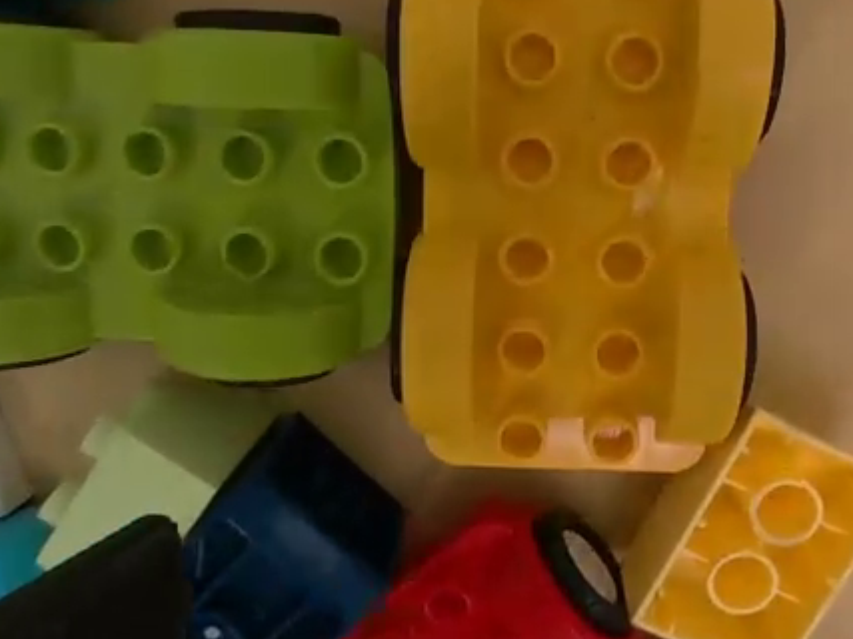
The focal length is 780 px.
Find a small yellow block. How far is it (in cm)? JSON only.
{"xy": [764, 542], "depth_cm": 14.4}
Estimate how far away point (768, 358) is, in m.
0.158
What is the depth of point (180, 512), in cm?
13.4
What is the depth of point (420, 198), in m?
0.138
